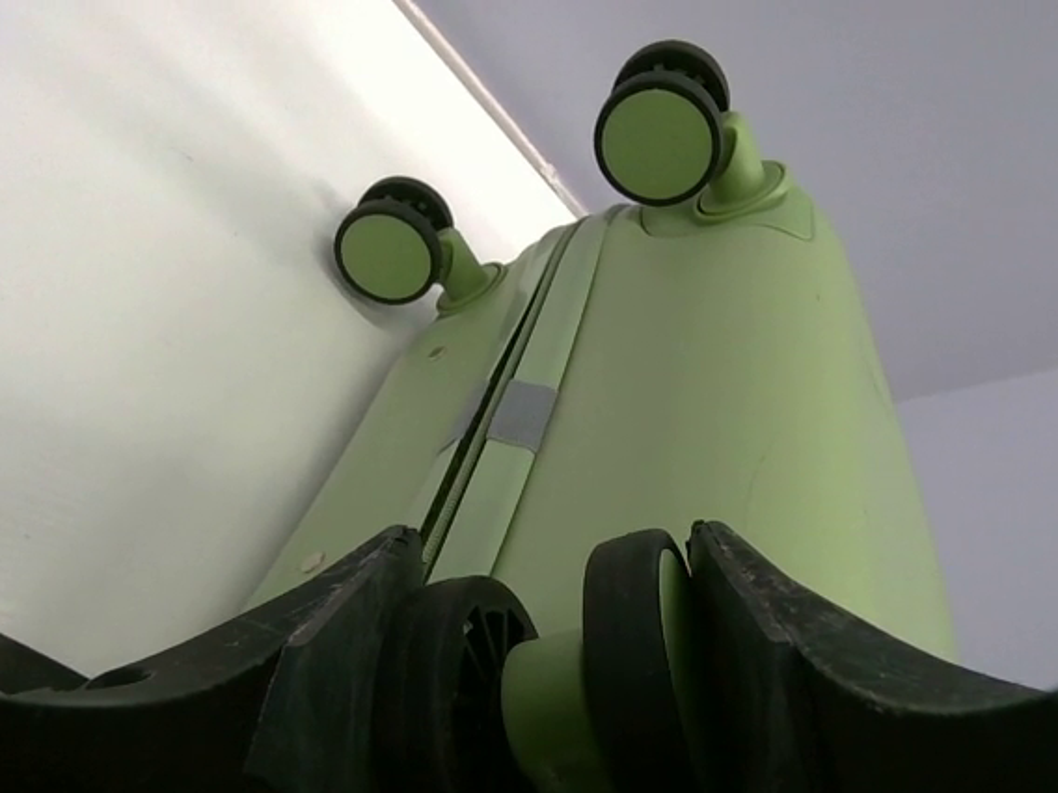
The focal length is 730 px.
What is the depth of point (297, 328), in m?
0.366
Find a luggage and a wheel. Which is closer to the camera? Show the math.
Luggage: pixel (665, 367), depth ≈ 25.4 cm
Wheel: pixel (388, 252), depth ≈ 37.1 cm
Depths: 25.4 < 37.1
Answer: luggage
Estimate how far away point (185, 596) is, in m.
0.286
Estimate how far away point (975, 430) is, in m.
0.935
